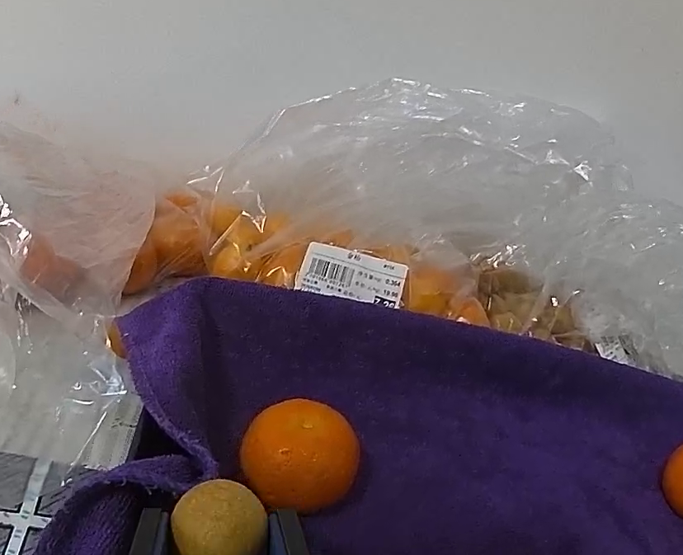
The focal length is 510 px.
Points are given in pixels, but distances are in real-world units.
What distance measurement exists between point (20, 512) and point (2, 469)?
2.0 centimetres

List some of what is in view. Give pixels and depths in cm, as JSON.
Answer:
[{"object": "yellowish fruit", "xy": [219, 530], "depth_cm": 9.8}]

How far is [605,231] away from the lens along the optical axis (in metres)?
0.341

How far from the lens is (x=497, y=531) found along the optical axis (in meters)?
0.171

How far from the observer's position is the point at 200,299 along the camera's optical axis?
205 millimetres

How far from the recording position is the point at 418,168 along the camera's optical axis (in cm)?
32.5

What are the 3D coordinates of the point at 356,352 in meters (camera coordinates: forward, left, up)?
(0.226, -0.007, -0.033)

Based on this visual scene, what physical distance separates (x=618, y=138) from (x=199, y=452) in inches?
16.33

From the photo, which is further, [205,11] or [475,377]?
[205,11]

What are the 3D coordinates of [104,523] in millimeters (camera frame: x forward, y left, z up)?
(98, 54, -56)

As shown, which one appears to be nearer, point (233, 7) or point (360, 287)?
point (360, 287)

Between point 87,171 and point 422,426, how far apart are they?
0.228m

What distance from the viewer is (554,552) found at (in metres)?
0.168

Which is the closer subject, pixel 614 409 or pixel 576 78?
pixel 614 409

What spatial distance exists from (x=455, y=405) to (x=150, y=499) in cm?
15.9

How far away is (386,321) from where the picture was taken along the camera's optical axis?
23.1 centimetres

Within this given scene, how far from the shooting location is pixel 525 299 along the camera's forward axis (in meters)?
0.308

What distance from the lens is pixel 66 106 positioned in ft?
1.049
